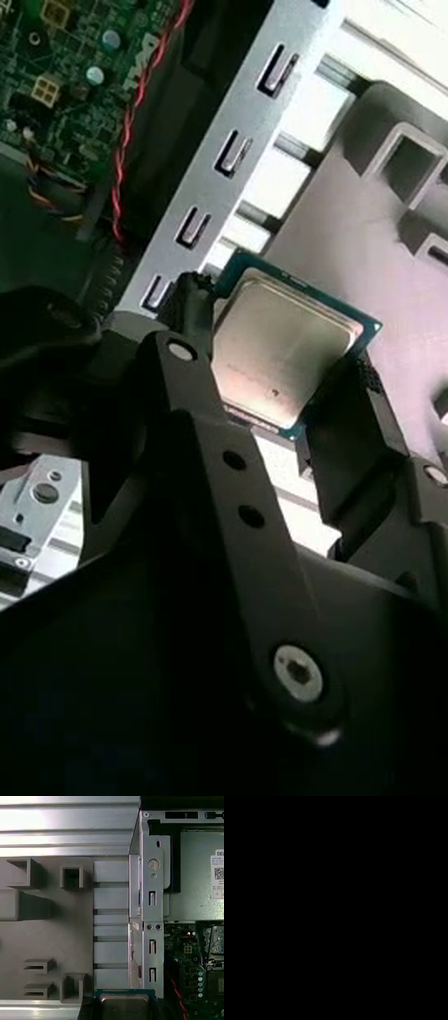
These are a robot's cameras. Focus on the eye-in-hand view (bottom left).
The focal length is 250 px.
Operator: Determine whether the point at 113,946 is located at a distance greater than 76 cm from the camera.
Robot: No.
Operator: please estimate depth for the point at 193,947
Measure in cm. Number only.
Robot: 35.1
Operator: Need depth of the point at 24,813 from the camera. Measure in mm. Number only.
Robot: 377
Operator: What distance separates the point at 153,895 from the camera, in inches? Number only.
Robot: 7.8
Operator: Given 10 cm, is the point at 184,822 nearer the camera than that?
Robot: No.
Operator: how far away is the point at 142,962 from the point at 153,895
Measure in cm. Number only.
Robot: 5.3
